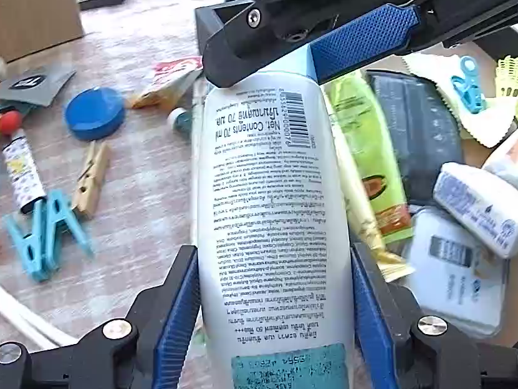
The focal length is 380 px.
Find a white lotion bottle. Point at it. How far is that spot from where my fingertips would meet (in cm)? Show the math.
Where the fingertips would meet: pixel (274, 253), depth ≈ 13.1 cm
White lotion bottle: pixel (275, 230), depth ≈ 10.3 cm
Forward = object depth - fingertip depth = 10.3 - 13.1 = -2.8 cm
Right of the fingertips ≈ 0.0 cm
Down from the fingertips ≈ -1.4 cm
Distance = √(forward² + right² + down²) = √((-2.8)² + 0.0² + (-1.4)²) = 3.1 cm
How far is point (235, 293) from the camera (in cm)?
9.7
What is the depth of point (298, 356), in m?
0.089
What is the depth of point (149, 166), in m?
0.256
